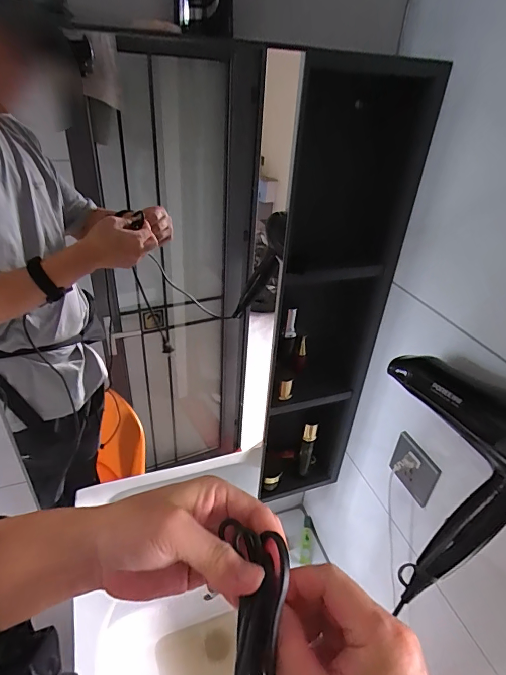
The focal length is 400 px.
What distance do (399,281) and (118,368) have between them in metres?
1.273

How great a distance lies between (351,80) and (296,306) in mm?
345

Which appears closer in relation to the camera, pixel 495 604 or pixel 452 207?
pixel 452 207

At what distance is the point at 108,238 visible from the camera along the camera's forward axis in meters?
0.705

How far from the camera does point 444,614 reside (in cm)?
88.3

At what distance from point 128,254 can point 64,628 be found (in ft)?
2.094

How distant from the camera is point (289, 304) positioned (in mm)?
678

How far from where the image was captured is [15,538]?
26.6cm

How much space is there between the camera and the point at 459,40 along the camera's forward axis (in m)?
0.470

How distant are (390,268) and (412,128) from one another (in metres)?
0.200

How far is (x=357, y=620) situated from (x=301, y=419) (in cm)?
68.4

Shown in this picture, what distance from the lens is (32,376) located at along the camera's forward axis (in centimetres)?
82.0

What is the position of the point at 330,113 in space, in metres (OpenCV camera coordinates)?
(0.090, -0.258, 0.458)

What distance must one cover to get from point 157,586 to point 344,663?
0.438ft

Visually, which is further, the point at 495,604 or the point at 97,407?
the point at 97,407

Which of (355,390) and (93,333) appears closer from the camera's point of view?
(355,390)

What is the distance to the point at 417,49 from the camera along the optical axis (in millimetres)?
526

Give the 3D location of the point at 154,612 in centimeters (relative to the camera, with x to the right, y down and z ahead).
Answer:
(-23.9, 66.8, 96.5)

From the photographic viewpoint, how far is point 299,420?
0.898 metres

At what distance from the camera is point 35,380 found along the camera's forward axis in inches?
32.60

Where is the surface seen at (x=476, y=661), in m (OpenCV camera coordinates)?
(0.469, 0.679, 0.833)

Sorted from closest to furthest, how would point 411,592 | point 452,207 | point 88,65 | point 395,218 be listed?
point 411,592 < point 452,207 < point 395,218 < point 88,65

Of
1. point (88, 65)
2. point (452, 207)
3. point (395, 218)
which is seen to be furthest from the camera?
point (88, 65)
